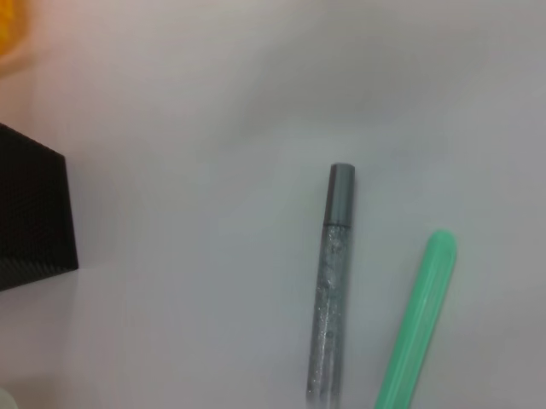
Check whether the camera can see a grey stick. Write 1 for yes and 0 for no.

1

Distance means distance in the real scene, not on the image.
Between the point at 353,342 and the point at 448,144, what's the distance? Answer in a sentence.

It's about 4.3 in.

